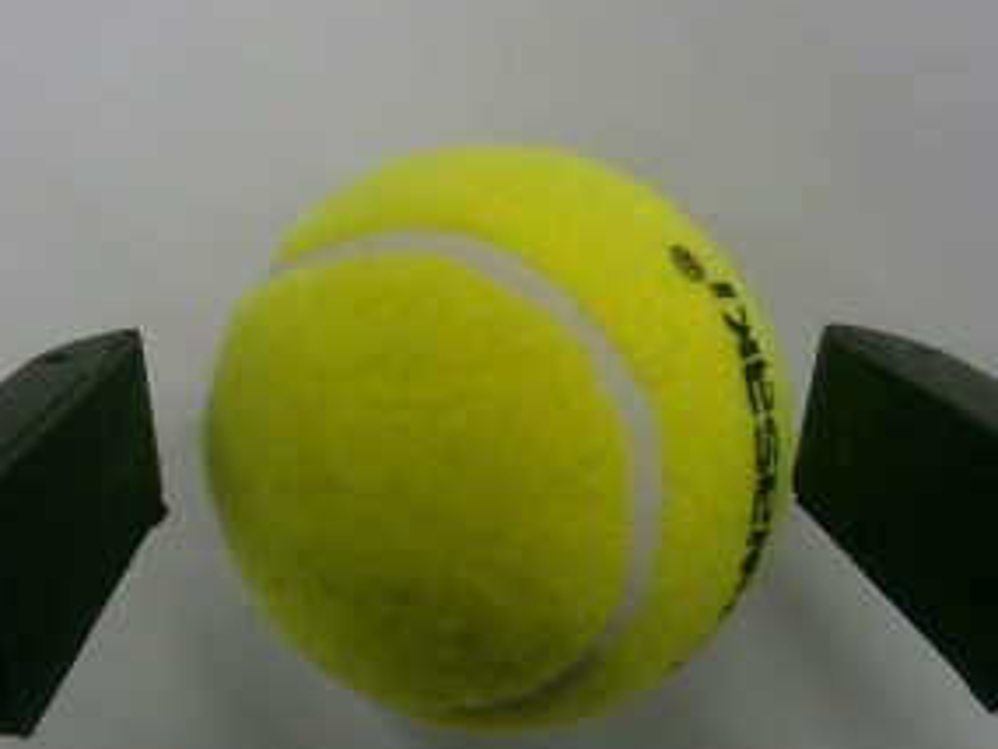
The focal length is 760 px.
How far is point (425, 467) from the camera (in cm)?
6.8
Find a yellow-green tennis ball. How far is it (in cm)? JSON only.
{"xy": [499, 421], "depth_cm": 6.7}
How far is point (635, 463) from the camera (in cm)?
6.6
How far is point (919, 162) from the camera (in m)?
0.125
